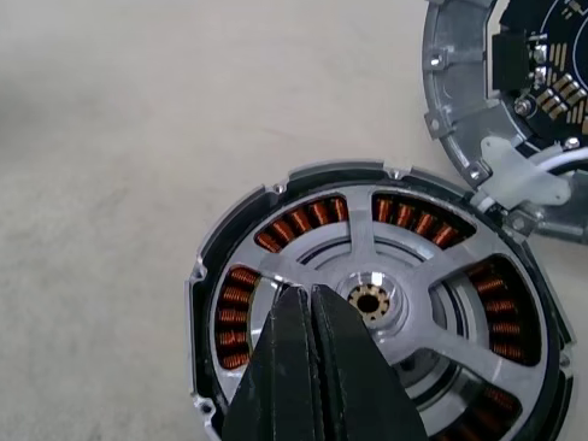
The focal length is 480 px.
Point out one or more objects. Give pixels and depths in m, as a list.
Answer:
- shiny silver spoked rotor (453, 276): 0.109 m
- flat round dark lid (550, 78): 0.106 m

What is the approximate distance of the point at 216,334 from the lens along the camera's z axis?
0.11m

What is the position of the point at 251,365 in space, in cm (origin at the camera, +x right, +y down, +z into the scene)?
(-0.7, 2.3, 7.5)

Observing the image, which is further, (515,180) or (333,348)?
(515,180)

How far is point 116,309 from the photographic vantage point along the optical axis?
13.6cm

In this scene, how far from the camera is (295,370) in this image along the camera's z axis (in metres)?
0.07

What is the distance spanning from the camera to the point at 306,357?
74 mm

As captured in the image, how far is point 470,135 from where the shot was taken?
0.12m

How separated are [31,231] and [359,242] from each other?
4.30 inches

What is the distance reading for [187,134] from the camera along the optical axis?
0.17 meters

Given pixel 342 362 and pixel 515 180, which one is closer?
pixel 342 362

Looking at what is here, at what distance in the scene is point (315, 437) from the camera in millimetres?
61

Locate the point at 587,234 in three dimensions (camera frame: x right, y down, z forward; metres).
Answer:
(0.064, 0.003, 0.107)

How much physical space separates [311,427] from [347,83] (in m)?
0.15

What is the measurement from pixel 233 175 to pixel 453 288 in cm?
8.3

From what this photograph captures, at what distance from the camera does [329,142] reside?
172 millimetres

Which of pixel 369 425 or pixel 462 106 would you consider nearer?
pixel 369 425
